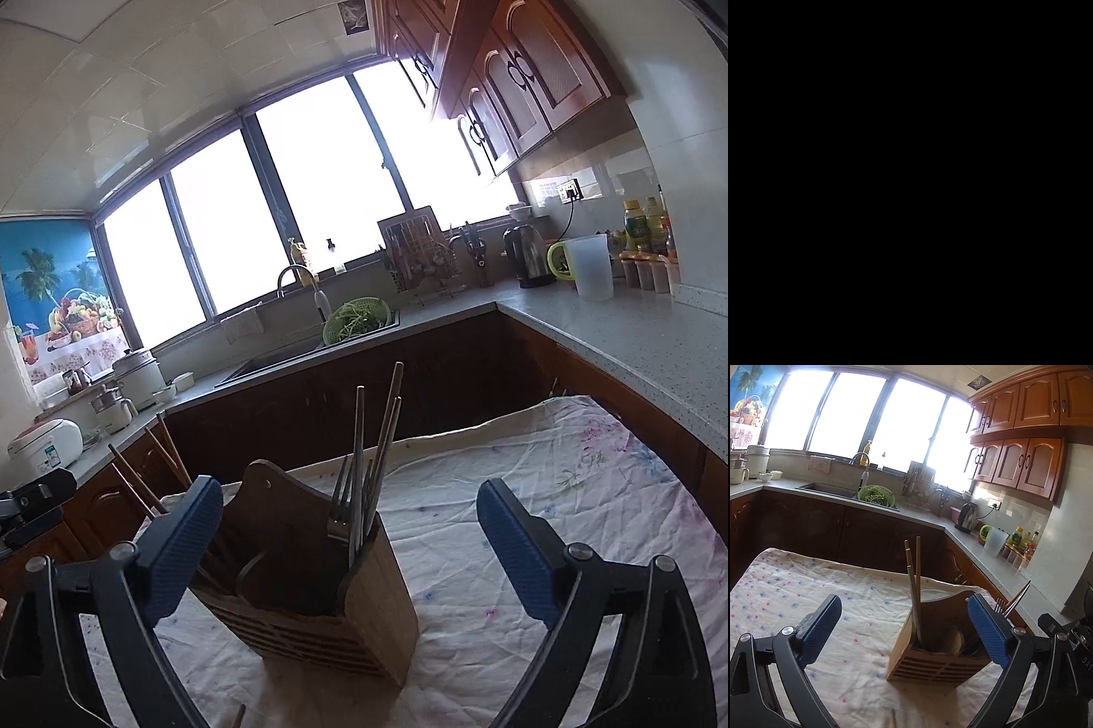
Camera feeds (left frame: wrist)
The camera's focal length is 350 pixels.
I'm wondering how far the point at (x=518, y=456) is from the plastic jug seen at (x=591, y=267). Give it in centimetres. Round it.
62 centimetres
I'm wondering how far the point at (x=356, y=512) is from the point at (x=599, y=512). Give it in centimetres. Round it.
26 centimetres
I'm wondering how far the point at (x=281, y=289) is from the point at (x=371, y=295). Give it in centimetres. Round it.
44 centimetres
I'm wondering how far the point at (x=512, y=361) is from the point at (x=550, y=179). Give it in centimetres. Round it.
95 centimetres
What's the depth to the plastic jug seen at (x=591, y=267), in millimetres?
717 millimetres
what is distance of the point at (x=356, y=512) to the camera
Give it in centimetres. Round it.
18 centimetres
